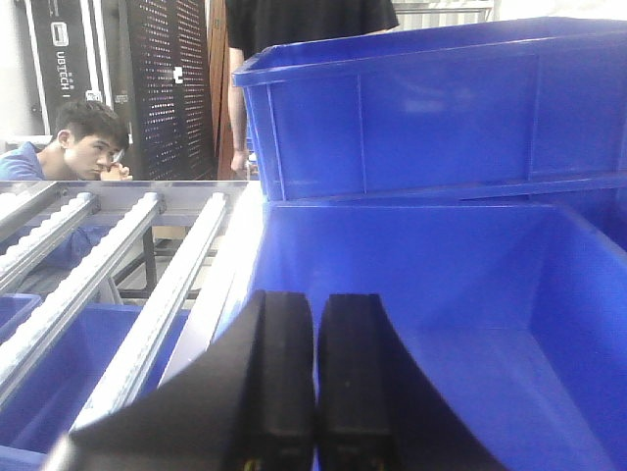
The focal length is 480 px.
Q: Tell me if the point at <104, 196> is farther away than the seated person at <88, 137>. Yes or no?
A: No.
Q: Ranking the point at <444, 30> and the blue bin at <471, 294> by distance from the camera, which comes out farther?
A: I think the point at <444, 30>.
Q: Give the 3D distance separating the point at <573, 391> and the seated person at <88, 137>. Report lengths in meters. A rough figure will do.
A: The distance is about 1.37 m.
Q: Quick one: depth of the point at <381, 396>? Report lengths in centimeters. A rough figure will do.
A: 8 cm or so.
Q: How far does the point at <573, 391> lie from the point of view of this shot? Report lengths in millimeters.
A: Its depth is about 494 mm.
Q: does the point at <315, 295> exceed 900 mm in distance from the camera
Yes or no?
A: No.
